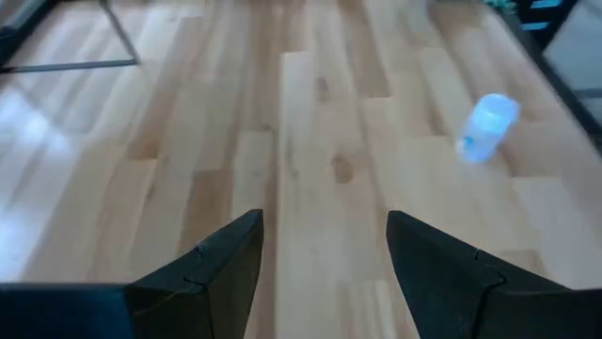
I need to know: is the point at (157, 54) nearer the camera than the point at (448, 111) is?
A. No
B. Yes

A

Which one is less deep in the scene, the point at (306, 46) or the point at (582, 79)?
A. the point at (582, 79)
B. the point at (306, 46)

B

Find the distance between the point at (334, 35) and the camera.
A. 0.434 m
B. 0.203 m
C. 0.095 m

A

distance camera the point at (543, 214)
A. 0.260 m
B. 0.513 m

A

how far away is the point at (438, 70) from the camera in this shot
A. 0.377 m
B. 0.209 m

A

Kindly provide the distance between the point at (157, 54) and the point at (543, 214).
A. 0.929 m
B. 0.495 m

B

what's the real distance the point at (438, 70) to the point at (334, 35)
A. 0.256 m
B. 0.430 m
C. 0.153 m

C

